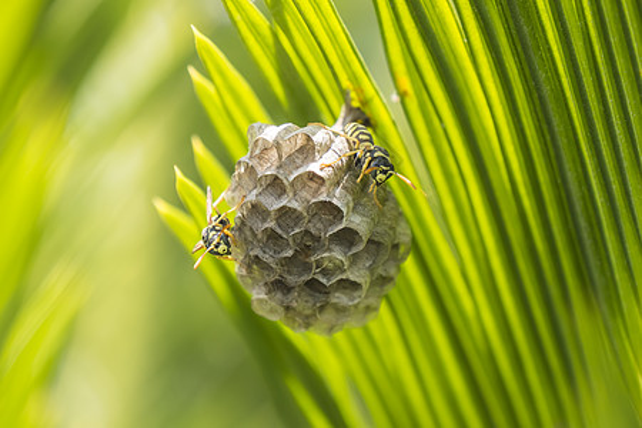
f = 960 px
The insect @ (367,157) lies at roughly 0.180m from the camera.
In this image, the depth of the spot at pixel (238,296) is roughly 0.200m.
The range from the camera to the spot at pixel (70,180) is 0.213m.
